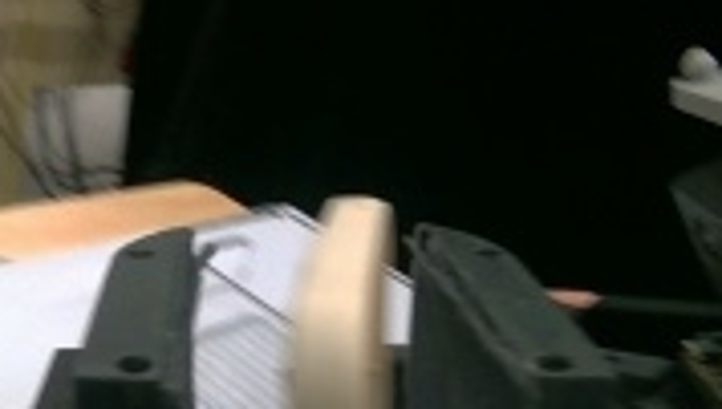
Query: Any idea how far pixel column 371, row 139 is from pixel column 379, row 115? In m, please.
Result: Roughly 0.045m.
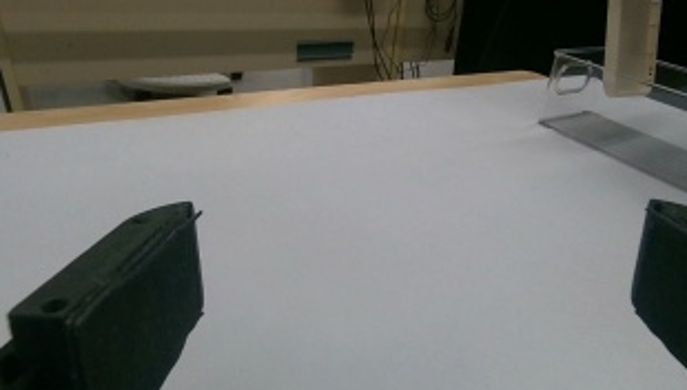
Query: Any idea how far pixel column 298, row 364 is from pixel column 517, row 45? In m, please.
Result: Roughly 1.511m.
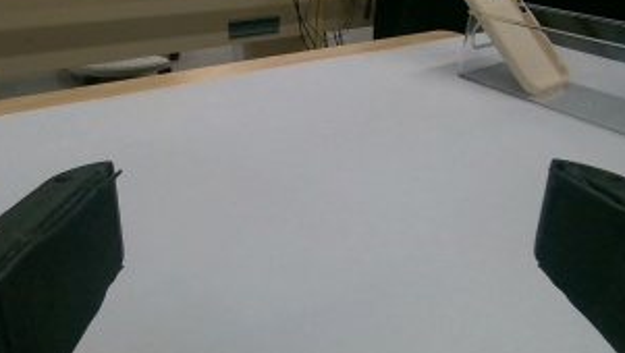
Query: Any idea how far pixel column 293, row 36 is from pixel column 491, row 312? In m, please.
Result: Roughly 1.640m.
